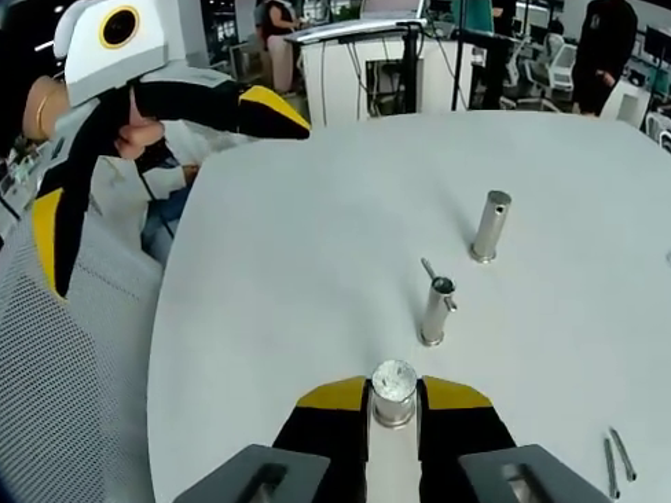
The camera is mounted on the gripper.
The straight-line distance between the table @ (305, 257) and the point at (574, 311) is 24 cm.
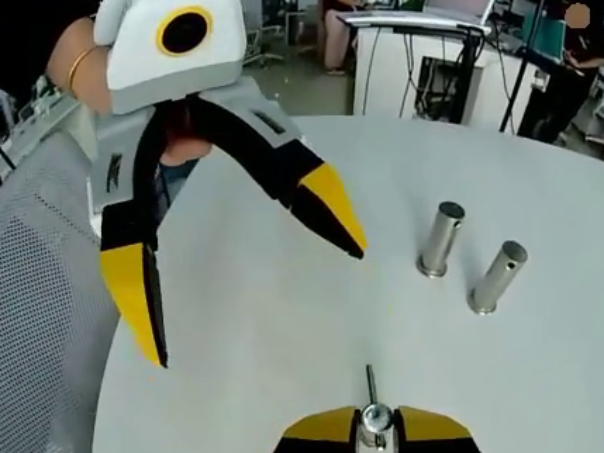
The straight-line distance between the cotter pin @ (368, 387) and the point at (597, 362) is 21 cm.
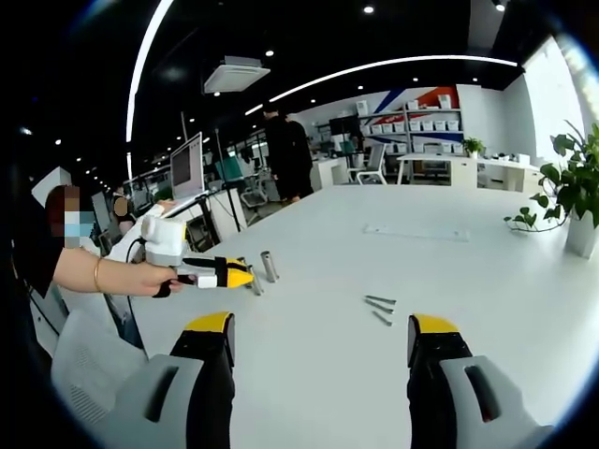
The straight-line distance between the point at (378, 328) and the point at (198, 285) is 27 cm.
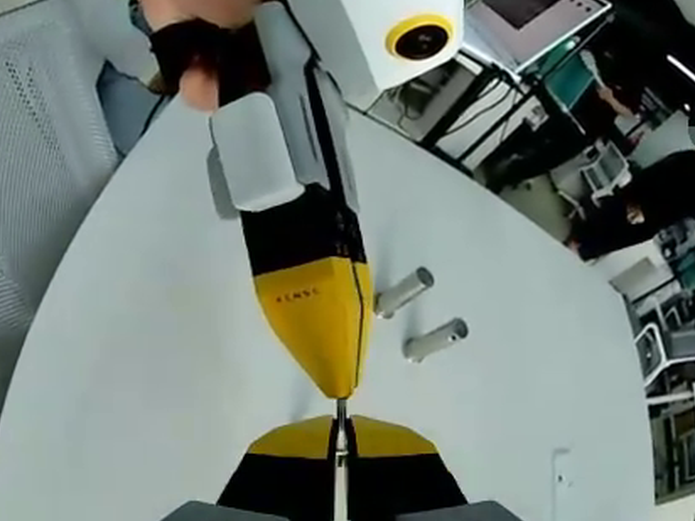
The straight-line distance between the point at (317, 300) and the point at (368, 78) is 10 cm.
